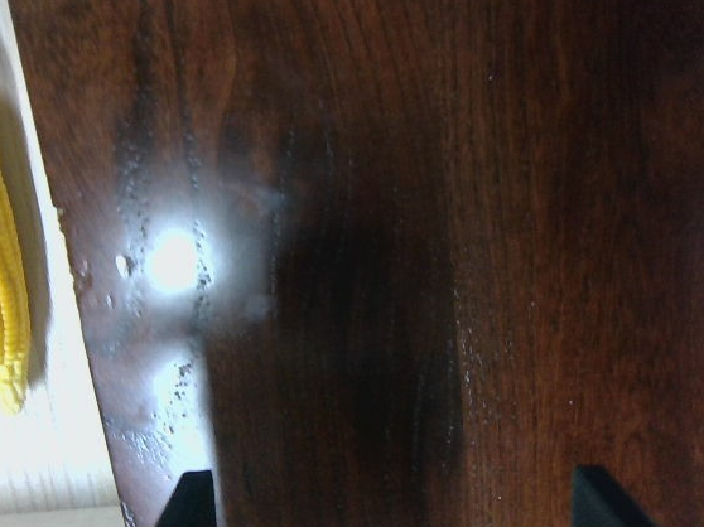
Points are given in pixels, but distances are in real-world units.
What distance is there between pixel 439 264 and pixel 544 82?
0.247 ft

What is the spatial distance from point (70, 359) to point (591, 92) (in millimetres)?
287

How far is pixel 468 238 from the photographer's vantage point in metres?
0.223

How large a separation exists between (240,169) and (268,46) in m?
0.044

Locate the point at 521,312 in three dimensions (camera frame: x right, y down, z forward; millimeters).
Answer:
(67, 19, 230)

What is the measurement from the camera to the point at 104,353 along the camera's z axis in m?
0.225

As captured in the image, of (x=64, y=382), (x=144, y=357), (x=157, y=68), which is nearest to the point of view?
(x=157, y=68)

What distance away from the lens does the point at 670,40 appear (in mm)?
212

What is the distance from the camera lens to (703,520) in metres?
0.253

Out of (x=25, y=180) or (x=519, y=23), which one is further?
(x=25, y=180)

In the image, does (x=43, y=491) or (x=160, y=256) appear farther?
(x=43, y=491)

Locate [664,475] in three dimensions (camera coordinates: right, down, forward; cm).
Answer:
(13.2, 9.0, 24.8)

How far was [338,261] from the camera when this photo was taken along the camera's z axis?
0.222 m

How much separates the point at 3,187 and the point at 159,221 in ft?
0.347

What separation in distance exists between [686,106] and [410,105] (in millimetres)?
102

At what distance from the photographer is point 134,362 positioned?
0.742ft

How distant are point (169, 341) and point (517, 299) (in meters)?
0.136

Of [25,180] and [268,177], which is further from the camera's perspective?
[25,180]

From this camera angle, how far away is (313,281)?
0.223 meters

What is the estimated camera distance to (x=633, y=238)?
0.227 meters

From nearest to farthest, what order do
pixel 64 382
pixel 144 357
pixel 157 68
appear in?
pixel 157 68, pixel 144 357, pixel 64 382

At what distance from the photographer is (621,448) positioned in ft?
0.802

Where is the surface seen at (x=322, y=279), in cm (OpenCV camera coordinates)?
(-1.1, 0.6, 22.3)
